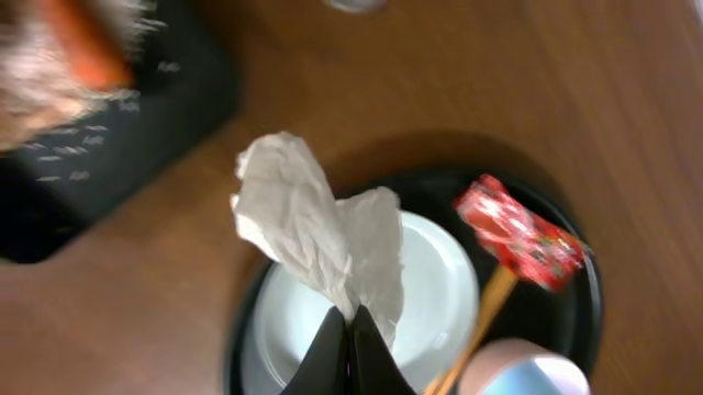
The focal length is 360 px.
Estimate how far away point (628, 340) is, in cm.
40.3
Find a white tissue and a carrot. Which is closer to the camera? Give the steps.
White tissue: pixel (333, 240), depth ~ 10.0 cm
Carrot: pixel (89, 44), depth ~ 20.7 cm
Depths: 10.0 < 20.7
Answer: white tissue
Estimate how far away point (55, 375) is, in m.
0.274
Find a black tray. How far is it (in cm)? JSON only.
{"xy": [555, 319], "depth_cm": 36.4}
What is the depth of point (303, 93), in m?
0.271
